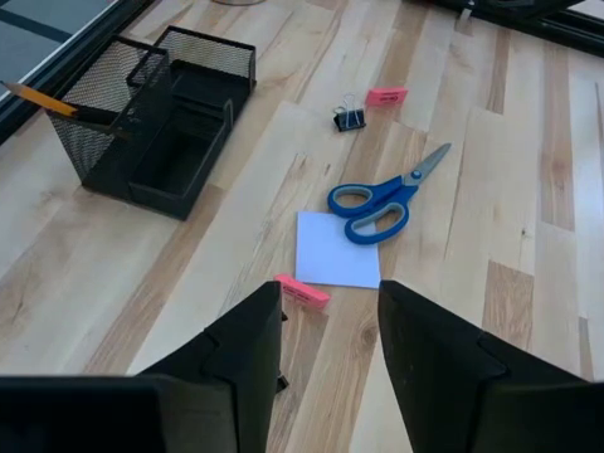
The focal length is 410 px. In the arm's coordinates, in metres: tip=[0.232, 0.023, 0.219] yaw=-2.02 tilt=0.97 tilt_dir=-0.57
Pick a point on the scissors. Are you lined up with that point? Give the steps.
Scissors: at (388, 203)
Spot straight below the gripper: (260, 437)
Offset right in the image ≈ 0.116 m
Offset up in the image ≈ 0.211 m
Image right, in the arm's axes = (cos(yaw), sin(yaw)) = (cos(-2.02), sin(-2.02)) = (-0.434, -0.901)
Image up, in the arm's axes = (-sin(yaw), cos(yaw)) = (0.901, -0.434)
Move = offset right · image right + offset up · image up = 0.116 · (-0.434, -0.901) + 0.211 · (0.901, -0.434) = (0.140, -0.196) m
Target = tip + move = (0.232, 0.023) + (0.140, -0.196) = (0.372, -0.173) m
Distance to move = √(0.140² + (-0.196)²) = 0.241 m
Lined up (within 0.02 m)? 0.241 ≥ 0.02, so no
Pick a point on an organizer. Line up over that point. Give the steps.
Organizer: at (161, 120)
Spot straight below the gripper: (260, 437)
Offset right in the image ≈ -0.113 m
Offset up in the image ≈ 0.270 m
Image right, in the arm's axes = (cos(yaw), sin(yaw)) = (cos(-2.02), sin(-2.02)) = (-0.434, -0.901)
Image up, in the arm's axes = (-sin(yaw), cos(yaw)) = (0.901, -0.434)
Move = offset right · image right + offset up · image up = -0.113 · (-0.434, -0.901) + 0.270 · (0.901, -0.434) = (0.292, -0.015) m
Target = tip + move = (0.232, 0.023) + (0.292, -0.015) = (0.524, 0.008) m
Distance to move = √(0.292² + (-0.015)²) = 0.292 m
Lined up already (within 0.02 m)? 0.292 ≥ 0.02, so no
